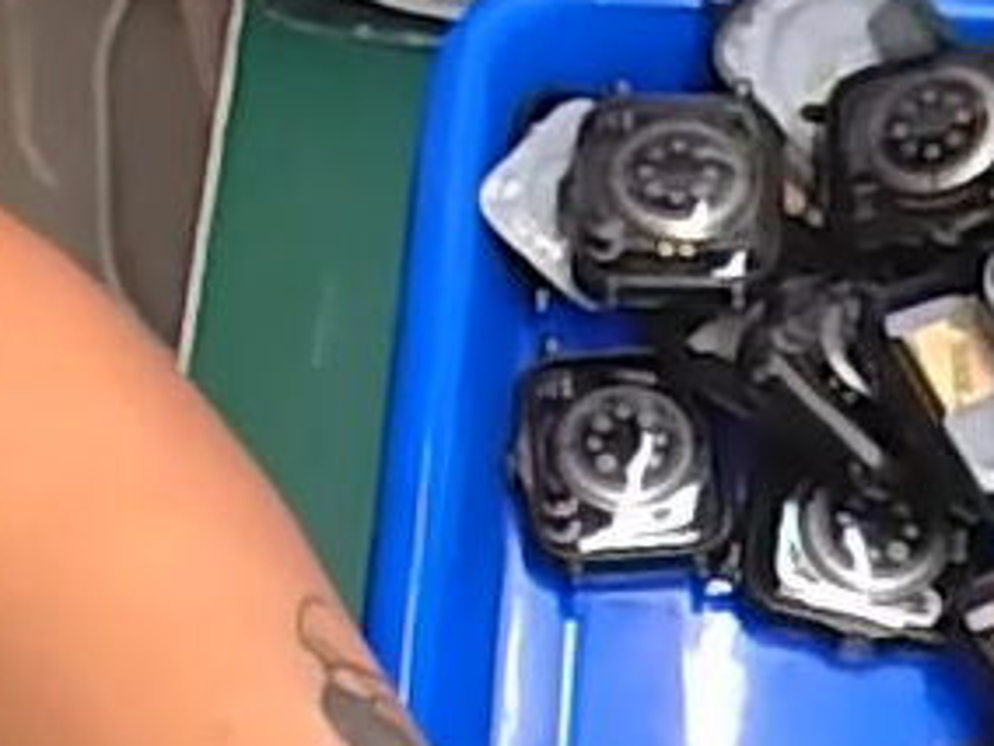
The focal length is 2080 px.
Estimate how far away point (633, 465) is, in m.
0.363
